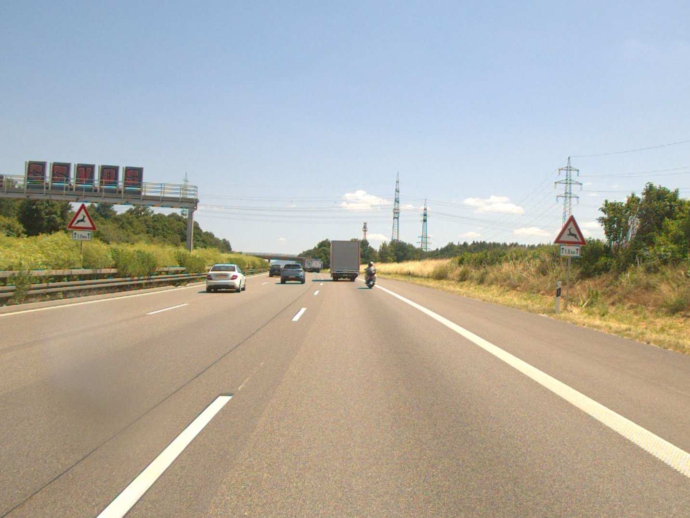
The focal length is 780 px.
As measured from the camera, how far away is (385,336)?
1641 centimetres

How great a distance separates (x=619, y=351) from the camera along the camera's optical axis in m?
13.7

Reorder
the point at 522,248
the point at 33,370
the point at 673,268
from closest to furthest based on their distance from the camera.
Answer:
the point at 33,370 → the point at 673,268 → the point at 522,248

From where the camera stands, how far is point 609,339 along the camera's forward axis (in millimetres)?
15982

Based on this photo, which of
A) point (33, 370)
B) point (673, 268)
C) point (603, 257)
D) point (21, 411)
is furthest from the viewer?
point (603, 257)

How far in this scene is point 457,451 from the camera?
634cm

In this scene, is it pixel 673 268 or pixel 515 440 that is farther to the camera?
pixel 673 268

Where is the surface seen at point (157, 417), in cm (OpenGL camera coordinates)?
(-188, -152, -789)

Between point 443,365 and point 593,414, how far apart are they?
151 inches

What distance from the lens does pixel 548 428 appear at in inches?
283

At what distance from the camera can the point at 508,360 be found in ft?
40.6

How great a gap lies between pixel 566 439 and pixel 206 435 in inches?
125

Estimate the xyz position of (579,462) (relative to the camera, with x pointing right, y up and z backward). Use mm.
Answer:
(1827, -1512, -5976)

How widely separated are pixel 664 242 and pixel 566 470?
82.4ft

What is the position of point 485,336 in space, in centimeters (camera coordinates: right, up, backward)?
(297, -157, -1634)

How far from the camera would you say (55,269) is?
2905 cm

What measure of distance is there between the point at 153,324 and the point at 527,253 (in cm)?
3431

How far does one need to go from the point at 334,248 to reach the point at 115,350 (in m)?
54.7

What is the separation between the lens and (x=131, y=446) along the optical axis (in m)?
6.53

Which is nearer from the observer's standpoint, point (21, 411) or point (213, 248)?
point (21, 411)

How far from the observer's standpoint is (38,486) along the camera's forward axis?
537cm

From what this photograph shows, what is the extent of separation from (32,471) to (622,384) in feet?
23.5

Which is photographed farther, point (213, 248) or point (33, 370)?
point (213, 248)
